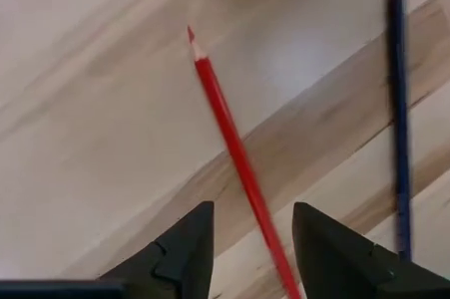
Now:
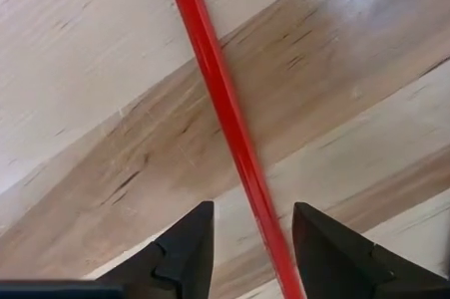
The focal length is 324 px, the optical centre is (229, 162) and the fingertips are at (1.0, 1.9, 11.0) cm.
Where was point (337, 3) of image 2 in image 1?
[303, 115]
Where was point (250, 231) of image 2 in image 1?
[264, 261]
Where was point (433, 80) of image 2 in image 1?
[363, 152]
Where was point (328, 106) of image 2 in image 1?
[305, 173]
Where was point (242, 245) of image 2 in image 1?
[260, 271]
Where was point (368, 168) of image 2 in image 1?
[335, 209]
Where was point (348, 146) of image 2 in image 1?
[320, 196]
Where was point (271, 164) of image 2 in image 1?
[274, 213]
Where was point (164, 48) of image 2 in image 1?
[207, 145]
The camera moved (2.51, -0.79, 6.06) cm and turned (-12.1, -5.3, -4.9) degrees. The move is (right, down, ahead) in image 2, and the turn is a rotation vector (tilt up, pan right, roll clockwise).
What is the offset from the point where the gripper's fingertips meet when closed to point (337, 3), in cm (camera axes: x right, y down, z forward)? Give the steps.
Same point in image 1: (303, 115)
Lens distortion: small
Without the rotation = (303, 115) rotated by (12.1, 5.3, 4.9) degrees = (348, 48)
Disparity in y = 48 - 3 = 45 px
Pixels from centre = 48 - 162 = -114 px
Depth = (focal length * move down - pixels from centre * move ahead) / disparity = (324 * (-0.79) - (-114) * 6.06) / 45 = (-255.96 - (-690.84)) / 45 = 434.88 / 45 = 9.7 cm
Right of the camera = (x - centre x) * depth / focal length = (337 - 229) * 9.7 / 324 = 3.2 cm
Down from the camera = (y - centre y) * depth / focal length = (3 - 162) * 9.7 / 324 = -4.8 cm
Offset = (right, down, depth) - fingertips = (3.2, -4.8, 9.7) - (1.0, 1.9, 11.0) = (2.2, -6.7, -1.3) cm
Would closing now pinch that exact spot? no
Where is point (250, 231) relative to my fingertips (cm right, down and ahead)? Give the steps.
Same point in image 1: (264, 261)
Lens distortion: small
Without the rotation = (264, 261) rotated by (12.1, 5.3, 4.9) degrees = (287, 194)
Disparity in x = 287 - 250 = 37 px
Pixels from centre = 287 - 229 = 58 px
Depth = (focal length * move right - pixels from centre * move ahead) / disparity = (324 * 2.51 - 58 * 6.06) / 37 = (813.24 - 351.48) / 37 = 461.76 / 37 = 12.5 cm
Right of the camera = (x - centre x) * depth / focal length = (250 - 229) * 12.5 / 324 = 0.8 cm
Down from the camera = (y - centre y) * depth / focal length = (231 - 162) * 12.5 / 324 = 2.7 cm
Offset = (right, down, depth) - fingertips = (0.8, 2.7, 12.5) - (1.0, 1.9, 11.0) = (-0.2, 0.8, 1.5) cm
Would closing now pinch that exact spot? maybe
